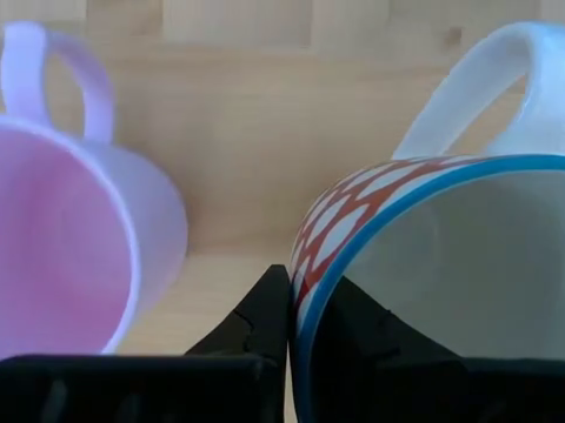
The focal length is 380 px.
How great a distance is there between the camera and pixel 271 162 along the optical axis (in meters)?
0.199

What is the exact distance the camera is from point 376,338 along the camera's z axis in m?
0.064

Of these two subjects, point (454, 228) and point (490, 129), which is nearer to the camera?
point (454, 228)

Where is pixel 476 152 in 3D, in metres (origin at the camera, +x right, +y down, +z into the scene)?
(0.101, -0.031, 0.204)

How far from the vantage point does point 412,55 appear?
20.0 centimetres

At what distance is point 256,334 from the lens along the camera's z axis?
0.210ft

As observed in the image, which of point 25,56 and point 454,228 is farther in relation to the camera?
point 454,228

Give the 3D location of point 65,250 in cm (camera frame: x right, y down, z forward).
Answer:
(-11.1, 2.0, 18.9)

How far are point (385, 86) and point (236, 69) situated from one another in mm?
78

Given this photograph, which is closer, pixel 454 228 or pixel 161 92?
pixel 454 228

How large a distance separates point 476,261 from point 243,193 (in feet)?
0.369

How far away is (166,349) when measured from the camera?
0.659 feet

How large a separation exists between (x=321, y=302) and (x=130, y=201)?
0.062 m

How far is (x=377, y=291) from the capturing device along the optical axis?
14.4 centimetres

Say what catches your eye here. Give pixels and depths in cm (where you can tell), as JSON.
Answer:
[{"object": "white handle", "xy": [509, 76]}, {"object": "pink mug", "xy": [10, 240], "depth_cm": 15.2}]

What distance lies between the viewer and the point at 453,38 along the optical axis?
20.6 centimetres

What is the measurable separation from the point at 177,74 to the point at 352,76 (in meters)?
0.090

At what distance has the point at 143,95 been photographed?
0.633 feet
